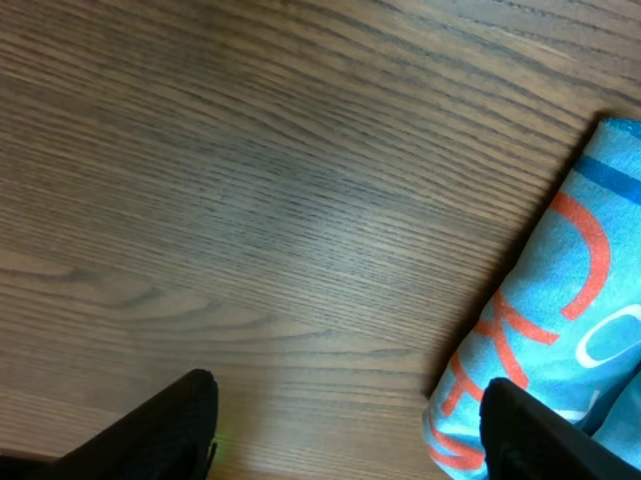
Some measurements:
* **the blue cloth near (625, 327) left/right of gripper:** right
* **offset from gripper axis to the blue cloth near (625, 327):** right by 120 mm, then down by 45 mm
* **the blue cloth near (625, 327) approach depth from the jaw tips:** 82 mm
